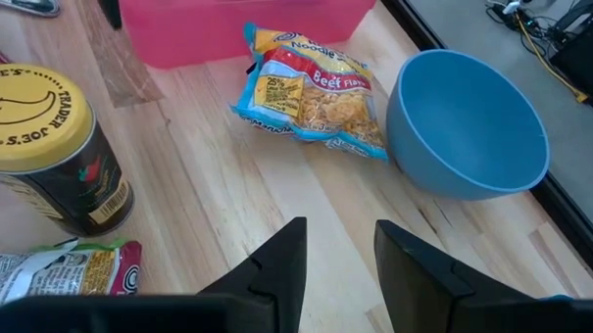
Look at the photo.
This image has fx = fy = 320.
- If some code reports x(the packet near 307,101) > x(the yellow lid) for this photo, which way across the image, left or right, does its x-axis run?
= right
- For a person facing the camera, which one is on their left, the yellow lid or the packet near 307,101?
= the packet
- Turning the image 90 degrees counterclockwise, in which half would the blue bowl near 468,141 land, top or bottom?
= top
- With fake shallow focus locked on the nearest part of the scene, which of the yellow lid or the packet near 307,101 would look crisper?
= the yellow lid
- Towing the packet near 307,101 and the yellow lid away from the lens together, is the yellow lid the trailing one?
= yes
